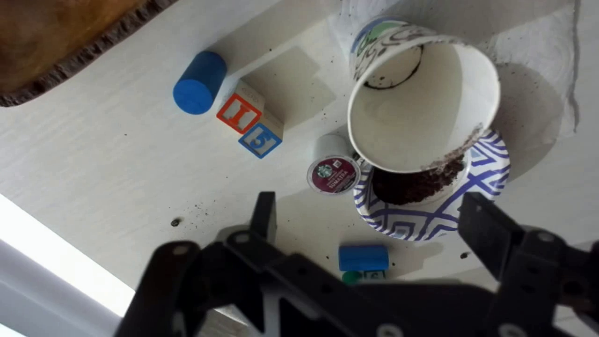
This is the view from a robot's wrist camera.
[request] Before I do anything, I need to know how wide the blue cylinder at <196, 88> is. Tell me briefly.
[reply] Around 0.026 metres across.
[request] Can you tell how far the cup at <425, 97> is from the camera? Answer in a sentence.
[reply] The depth is 0.270 metres.
